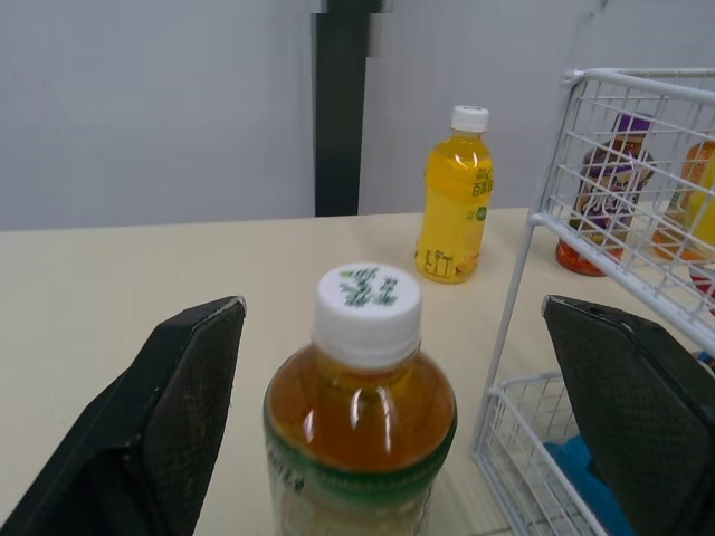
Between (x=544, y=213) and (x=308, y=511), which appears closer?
(x=308, y=511)

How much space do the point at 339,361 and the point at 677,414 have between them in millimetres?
73

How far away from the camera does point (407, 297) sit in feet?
0.37

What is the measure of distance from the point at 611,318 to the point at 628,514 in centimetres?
3.2

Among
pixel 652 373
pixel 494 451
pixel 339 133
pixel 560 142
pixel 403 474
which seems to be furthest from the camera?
pixel 339 133

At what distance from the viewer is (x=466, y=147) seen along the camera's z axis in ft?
1.21

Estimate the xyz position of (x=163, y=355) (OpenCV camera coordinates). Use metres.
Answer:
(-0.031, 0.014, 0.068)

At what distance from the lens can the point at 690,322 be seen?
126 mm

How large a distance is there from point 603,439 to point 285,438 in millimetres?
81

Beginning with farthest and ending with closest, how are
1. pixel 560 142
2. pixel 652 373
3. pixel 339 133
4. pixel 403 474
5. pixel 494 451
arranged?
1. pixel 339 133
2. pixel 494 451
3. pixel 560 142
4. pixel 403 474
5. pixel 652 373

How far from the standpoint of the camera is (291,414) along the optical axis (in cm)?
12.5

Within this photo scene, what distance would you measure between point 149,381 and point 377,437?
0.237 ft

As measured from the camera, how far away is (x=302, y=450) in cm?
12.0

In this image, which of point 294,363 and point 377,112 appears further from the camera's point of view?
point 377,112

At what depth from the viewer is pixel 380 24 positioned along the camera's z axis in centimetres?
60.3

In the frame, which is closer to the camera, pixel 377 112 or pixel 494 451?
pixel 494 451

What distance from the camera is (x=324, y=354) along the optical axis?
0.12 meters

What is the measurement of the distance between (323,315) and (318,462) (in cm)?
4.1

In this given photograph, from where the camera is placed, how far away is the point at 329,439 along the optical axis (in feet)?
0.39

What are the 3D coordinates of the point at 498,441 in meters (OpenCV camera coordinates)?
(0.084, 0.105, 0.263)

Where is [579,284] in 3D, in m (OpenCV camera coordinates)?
(0.218, 0.016, 0.434)

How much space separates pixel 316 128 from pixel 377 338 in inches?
23.48

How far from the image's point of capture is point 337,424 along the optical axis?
120mm
